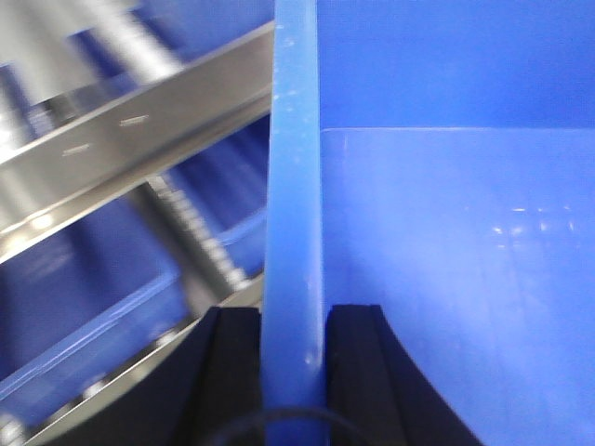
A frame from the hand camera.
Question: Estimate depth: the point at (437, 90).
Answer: The depth is 287 mm.

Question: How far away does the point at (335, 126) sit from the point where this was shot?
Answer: About 339 mm from the camera.

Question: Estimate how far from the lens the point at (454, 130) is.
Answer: Roughly 312 mm.

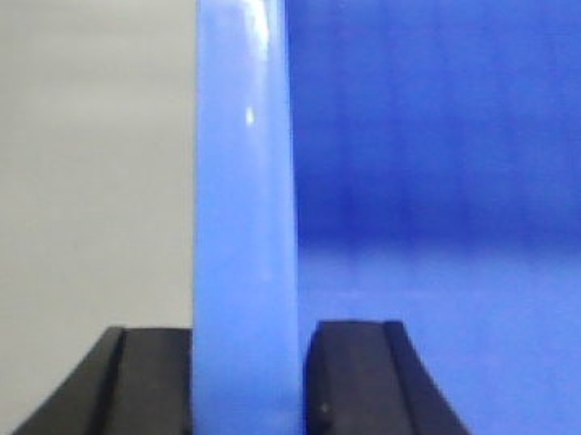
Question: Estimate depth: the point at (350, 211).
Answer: The depth is 316 mm.

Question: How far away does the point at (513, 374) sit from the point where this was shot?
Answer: About 288 mm from the camera.

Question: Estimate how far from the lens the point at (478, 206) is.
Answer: Roughly 287 mm.

